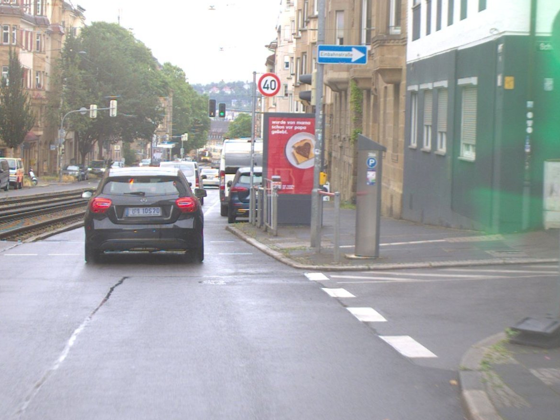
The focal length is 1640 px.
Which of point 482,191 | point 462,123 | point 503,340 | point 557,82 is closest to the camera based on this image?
point 503,340

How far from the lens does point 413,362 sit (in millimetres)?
12966

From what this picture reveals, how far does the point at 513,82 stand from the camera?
27.1 metres

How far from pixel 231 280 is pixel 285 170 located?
16581 millimetres

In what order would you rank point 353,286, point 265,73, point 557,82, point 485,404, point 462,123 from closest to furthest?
point 485,404
point 353,286
point 557,82
point 462,123
point 265,73

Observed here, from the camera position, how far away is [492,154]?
29.5 m

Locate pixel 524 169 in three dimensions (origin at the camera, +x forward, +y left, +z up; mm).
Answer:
(26805, -3990, 660)

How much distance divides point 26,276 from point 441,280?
5236 millimetres

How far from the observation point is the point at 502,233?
26.8m

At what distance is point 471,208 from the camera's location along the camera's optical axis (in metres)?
31.9

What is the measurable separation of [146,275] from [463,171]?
1378 cm

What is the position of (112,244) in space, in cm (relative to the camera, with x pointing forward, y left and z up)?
(2342, 241, -50)

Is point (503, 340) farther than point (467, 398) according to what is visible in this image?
Yes

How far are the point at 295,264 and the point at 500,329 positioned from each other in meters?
8.24

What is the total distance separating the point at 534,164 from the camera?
26770 mm

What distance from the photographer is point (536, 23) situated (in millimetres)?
26631

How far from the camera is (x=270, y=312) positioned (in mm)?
16801

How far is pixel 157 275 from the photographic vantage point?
827 inches

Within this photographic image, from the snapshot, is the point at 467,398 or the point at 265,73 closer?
the point at 467,398

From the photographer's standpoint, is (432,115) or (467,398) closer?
(467,398)

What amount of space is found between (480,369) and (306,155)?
2514 centimetres

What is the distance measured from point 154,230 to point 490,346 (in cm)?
1078

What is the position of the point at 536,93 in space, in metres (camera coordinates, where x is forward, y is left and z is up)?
(26.68, -4.17, 1.87)
